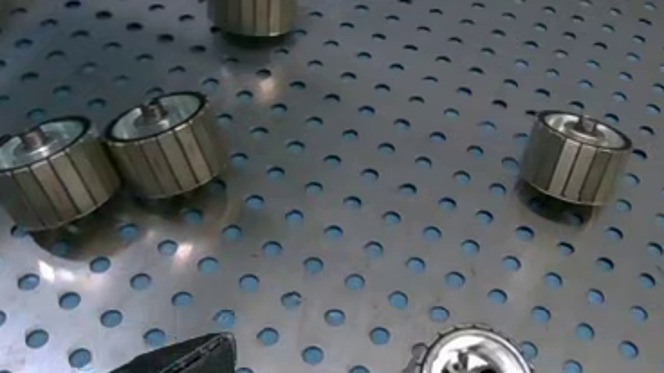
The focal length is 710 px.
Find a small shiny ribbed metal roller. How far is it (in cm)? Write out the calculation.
Pixel: (574, 163)
Opposite edges: (529, 140), (620, 176)
Apparent size = √((620 − 529)² + (176 − 140)²) = 98 px
Real size ≈ 3.3 cm
Distance = focal length × real size / apparent size = 710 × 3.3 / 98 = 23.9 cm
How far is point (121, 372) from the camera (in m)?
0.081
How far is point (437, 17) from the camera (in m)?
0.312
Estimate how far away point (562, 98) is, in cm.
28.9
